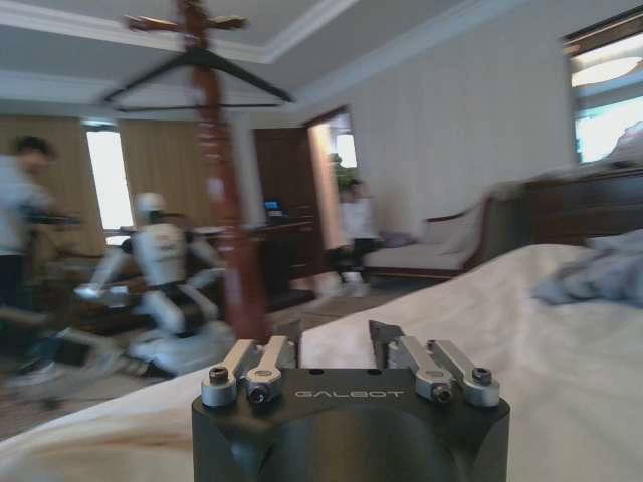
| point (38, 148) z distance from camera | 2.73 meters |
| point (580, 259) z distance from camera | 0.92 meters |
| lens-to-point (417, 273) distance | 3.39 meters |
